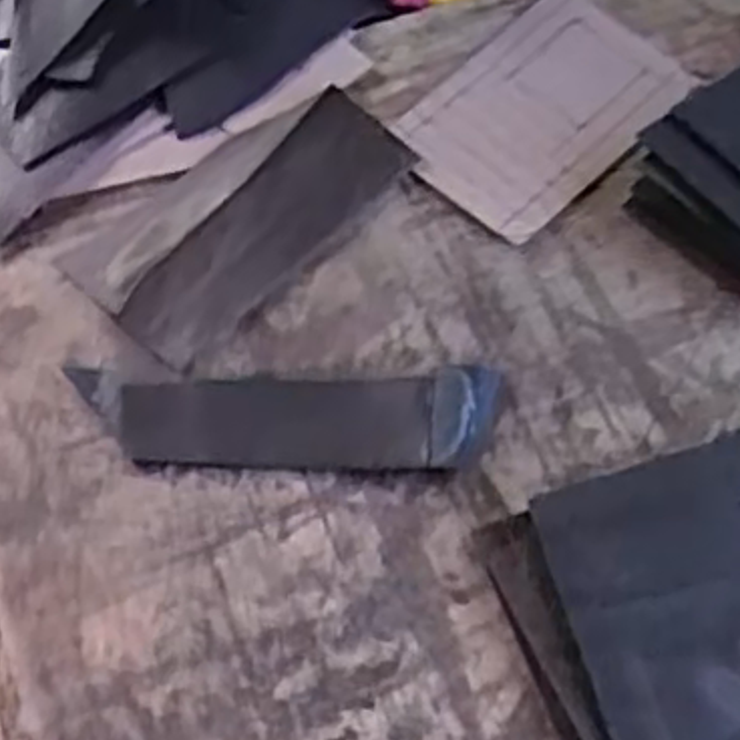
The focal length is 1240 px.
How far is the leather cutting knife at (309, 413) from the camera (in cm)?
51.2
